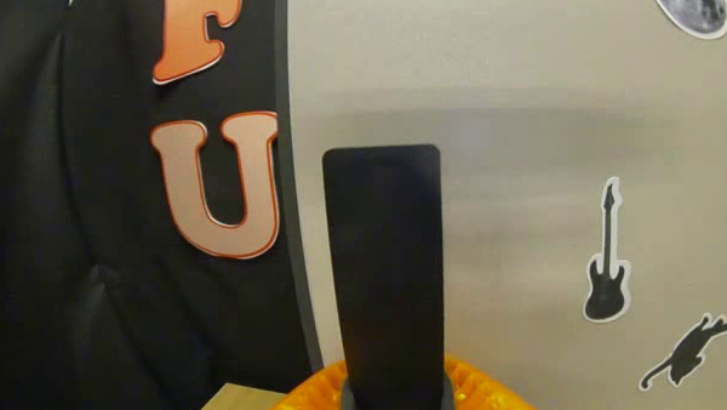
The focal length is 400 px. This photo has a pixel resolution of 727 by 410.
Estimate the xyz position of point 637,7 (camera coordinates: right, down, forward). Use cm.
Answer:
(13.4, -11.0, 13.2)

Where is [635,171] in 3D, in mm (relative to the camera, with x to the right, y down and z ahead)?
(128, -16, 150)

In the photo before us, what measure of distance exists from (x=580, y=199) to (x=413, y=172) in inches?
3.97

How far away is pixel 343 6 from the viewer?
15.5 cm

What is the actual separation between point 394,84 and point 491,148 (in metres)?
0.05

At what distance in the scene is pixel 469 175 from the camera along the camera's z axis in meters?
0.16

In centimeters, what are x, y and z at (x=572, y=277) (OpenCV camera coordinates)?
(10.0, 4.1, 16.5)

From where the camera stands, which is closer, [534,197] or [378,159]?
[378,159]

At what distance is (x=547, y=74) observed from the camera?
0.486 ft

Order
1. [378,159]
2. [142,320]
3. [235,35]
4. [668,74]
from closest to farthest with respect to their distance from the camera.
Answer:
[378,159] < [668,74] < [235,35] < [142,320]

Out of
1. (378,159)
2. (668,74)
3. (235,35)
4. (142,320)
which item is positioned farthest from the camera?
(142,320)

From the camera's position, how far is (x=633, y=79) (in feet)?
0.46

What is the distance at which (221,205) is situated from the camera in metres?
0.68

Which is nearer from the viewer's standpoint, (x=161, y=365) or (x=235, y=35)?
(x=235, y=35)

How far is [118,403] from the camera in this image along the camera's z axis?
72.0 cm

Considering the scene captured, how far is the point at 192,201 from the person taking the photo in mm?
690

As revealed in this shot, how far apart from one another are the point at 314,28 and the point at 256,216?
1.775 ft

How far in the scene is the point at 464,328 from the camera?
17.6 cm

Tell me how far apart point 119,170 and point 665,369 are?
930mm

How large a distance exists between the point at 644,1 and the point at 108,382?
1.16 meters

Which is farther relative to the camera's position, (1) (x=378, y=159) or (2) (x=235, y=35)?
(2) (x=235, y=35)

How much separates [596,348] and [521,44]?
183 mm

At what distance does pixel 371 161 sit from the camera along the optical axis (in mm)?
105
